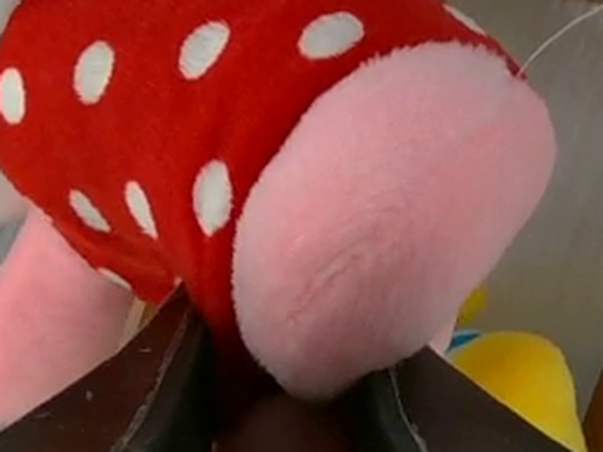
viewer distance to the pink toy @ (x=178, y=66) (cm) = 11.2
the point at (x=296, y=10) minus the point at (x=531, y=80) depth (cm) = -22.6
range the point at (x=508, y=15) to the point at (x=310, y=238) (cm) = 27.5
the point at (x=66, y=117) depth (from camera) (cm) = 12.7
